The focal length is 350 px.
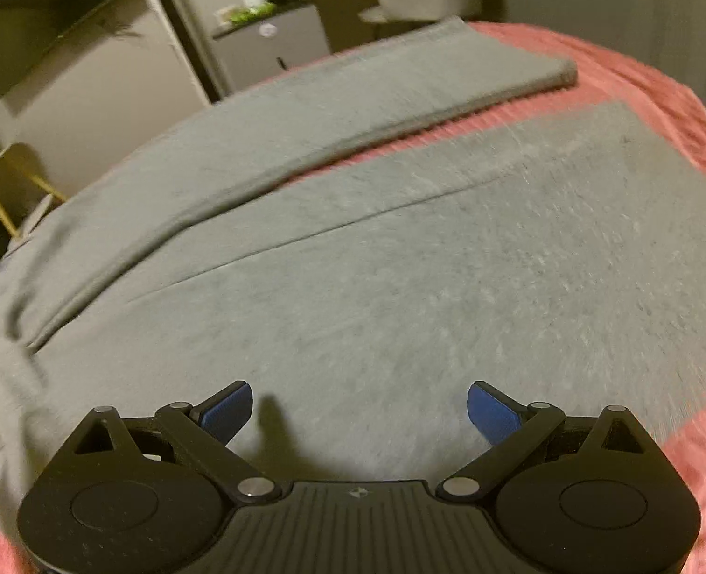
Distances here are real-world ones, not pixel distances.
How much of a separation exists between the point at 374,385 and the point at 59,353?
0.260 metres

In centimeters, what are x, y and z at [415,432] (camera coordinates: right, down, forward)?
(2.5, 5.7, 12.7)

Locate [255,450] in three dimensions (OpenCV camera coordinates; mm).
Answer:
(-44, 72, 139)

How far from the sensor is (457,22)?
0.364 m

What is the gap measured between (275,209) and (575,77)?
316mm

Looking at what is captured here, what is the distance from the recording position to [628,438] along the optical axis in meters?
0.061

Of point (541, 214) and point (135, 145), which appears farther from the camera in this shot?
point (135, 145)

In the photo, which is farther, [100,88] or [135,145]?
[135,145]

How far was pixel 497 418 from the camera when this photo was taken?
9.6 centimetres

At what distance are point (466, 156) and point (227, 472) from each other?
0.745 feet

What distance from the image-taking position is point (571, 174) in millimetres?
188

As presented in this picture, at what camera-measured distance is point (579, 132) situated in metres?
0.211

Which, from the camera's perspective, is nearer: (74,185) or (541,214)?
(541,214)

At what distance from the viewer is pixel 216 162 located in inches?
11.37

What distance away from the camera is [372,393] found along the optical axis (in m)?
0.142

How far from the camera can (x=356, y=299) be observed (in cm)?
17.1

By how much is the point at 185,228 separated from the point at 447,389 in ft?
0.700

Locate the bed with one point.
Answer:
(671,94)
